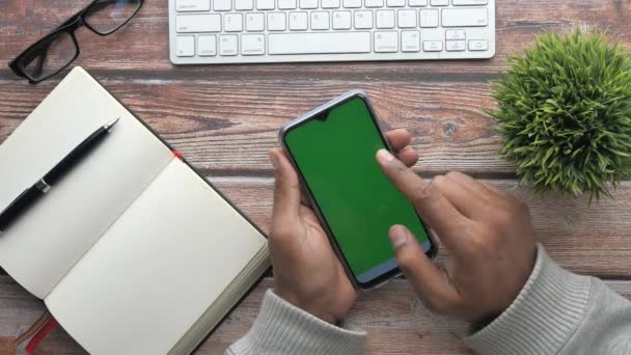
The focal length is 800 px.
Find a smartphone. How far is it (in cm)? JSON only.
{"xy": [351, 186], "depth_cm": 67.0}
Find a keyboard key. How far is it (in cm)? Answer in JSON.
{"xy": [319, 43], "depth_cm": 69.3}
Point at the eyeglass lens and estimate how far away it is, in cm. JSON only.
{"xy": [50, 55], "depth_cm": 71.6}
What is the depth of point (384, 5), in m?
0.69
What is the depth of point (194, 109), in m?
0.71
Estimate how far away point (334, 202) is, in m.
0.67
